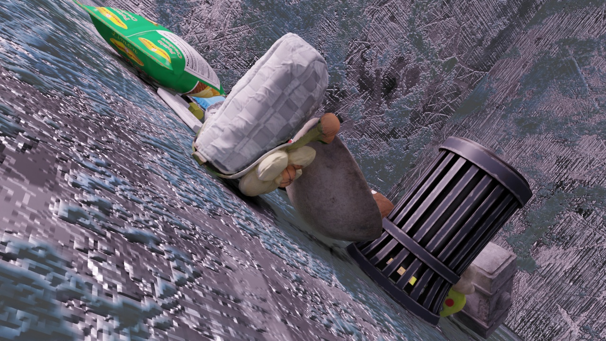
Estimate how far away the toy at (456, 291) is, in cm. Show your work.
Edge pixels: (475, 266), (441, 316)
Physical size ≈ 9.9 cm
Size in the image = √((475 - 441)² + (316 - 266)²) = 60 px
Focal length ≈ 430 px
Distance = focal length · physical size / size in the image = 430 · 9.9 / 60 = 71.0 cm
